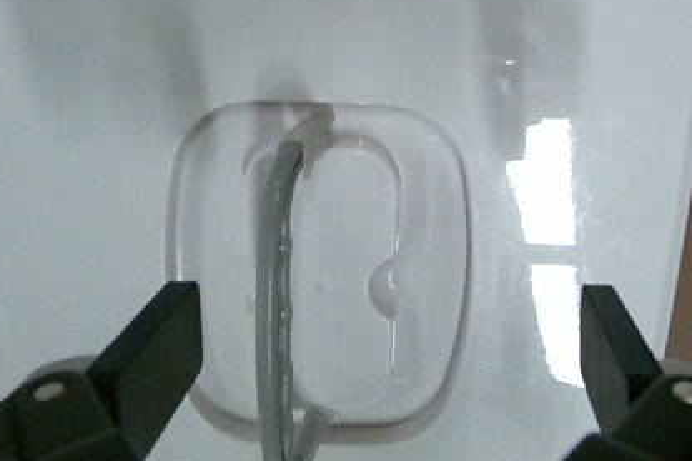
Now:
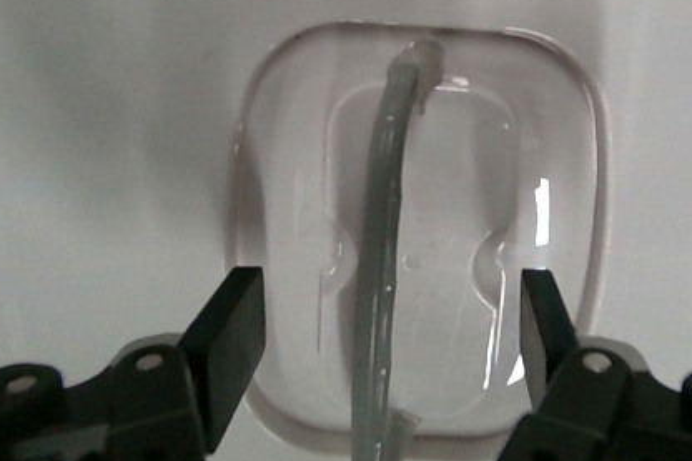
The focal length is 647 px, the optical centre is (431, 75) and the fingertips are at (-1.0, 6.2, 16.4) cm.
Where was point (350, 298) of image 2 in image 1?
[258, 320]
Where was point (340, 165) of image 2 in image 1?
[255, 211]
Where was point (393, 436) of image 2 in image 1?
[309, 427]
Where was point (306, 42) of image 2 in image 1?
[225, 116]
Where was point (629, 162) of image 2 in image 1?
[489, 205]
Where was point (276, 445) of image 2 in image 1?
[215, 436]
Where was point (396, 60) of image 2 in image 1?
[287, 136]
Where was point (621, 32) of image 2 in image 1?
[477, 106]
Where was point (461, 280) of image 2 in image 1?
[359, 299]
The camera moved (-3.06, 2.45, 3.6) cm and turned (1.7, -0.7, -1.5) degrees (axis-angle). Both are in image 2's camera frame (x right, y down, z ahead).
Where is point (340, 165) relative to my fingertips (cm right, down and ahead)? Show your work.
Match in image 1: (255, 211)
Lens distortion: small
Corrected for the turn = (255, 211) rotated by (-1.7, 0.7, 1.5) degrees = (259, 226)
Disparity in x = 259 - 340 = -81 px
Pixels from centre = 259 - 431 = -172 px
Depth = (focal length * move right - pixels from centre * move ahead) / disparity = (647 * (-3.06) - (-172) * 3.6) / (-81) = (-1979.82 - (-619.2)) / (-81) = -1360.62 / (-81) = 16.8 cm
Right of the camera = (x - centre x) * depth / focal length = (340 - 431) * 16.8 / 647 = -2.4 cm
Down from the camera = (y - centre y) * depth / focal length = (165 - 75) * 16.8 / 647 = 2.3 cm
From the fingertips = (right, down, depth) - fingertips = (-2.4, 2.3, 16.8) - (-1.0, 6.2, 16.4) = (-1.4, -3.9, 0.4) cm
Would closing now pinch that exact spot? no
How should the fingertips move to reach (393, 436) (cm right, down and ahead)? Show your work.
Match in image 1: (309, 427)
Lens distortion: small
Corrected for the turn = (309, 427) rotated by (-1.7, 0.7, 1.5) degrees = (306, 448)
Disparity in x = 306 - 393 = -87 px
Pixels from centre = 306 - 431 = -125 px
Depth = (focal length * move right - pixels from centre * move ahead) / disparity = (647 * (-3.06) - (-125) * 3.6) / (-87) = (-1979.82 - (-450)) / (-87) = -1529.82 / (-87) = 17.6 cm
Right of the camera = (x - centre x) * depth / focal length = (393 - 431) * 17.6 / 647 = -1.0 cm
Down from the camera = (y - centre y) * depth / focal length = (436 - 75) * 17.6 / 647 = 9.8 cm
From the fingertips = (right, down, depth) - fingertips = (-1.0, 9.8, 17.6) - (-1.0, 6.2, 16.4) = (0.0, 3.6, 1.2) cm
Would closing now pinch that exact spot? no
